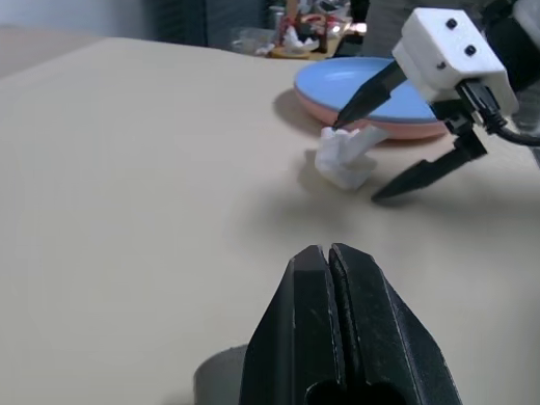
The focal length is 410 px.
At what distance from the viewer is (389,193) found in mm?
296

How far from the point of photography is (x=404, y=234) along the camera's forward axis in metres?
0.273

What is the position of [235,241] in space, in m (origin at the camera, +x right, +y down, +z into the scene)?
(-0.022, 0.025, 0.259)

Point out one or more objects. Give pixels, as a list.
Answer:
- pink plate (412, 131)

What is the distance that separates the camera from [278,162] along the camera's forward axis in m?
0.348

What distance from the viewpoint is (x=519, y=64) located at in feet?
0.811

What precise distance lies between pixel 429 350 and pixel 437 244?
0.221 m

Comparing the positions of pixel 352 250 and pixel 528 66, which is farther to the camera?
pixel 528 66

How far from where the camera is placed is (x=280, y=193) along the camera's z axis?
30.9 cm

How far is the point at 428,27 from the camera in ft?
0.731

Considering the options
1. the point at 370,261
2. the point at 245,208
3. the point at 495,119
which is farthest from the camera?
the point at 245,208

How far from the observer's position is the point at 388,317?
2.60 inches

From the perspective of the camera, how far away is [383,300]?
2.73 inches

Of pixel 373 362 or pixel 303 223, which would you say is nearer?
pixel 373 362

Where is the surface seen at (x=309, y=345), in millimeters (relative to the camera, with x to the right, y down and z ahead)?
(6, 21, 60)

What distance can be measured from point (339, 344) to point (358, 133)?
0.866 feet

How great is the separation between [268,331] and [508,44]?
0.860ft

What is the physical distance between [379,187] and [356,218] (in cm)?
4.9
